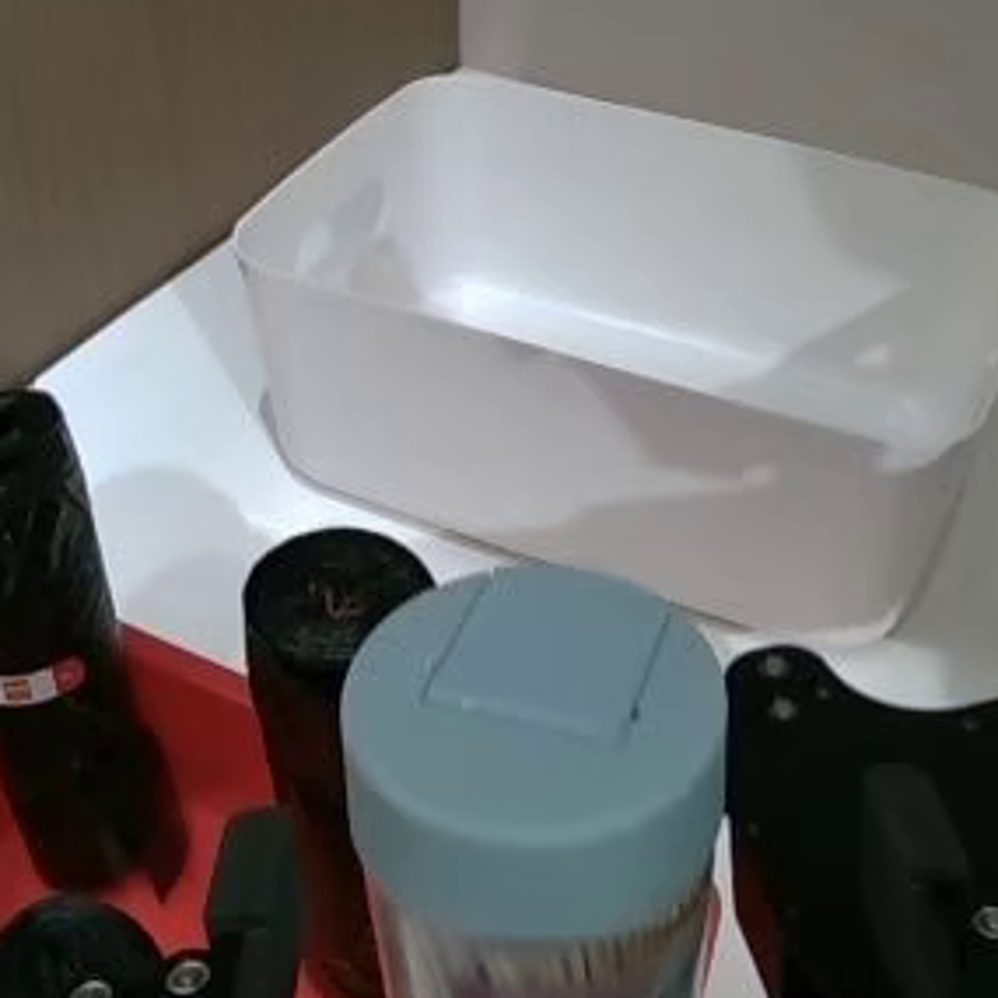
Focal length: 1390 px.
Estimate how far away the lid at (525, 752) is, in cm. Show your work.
Real size ≈ 4.5 cm
Edges: (348, 752), (719, 752)
Apparent size = 719 − 348 = 371 px
Distance = focal length × real size ÷ apparent size = 1390 × 4.5 ÷ 371 = 16.9 cm
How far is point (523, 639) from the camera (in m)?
0.18
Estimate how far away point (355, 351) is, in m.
0.54
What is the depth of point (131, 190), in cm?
68.7
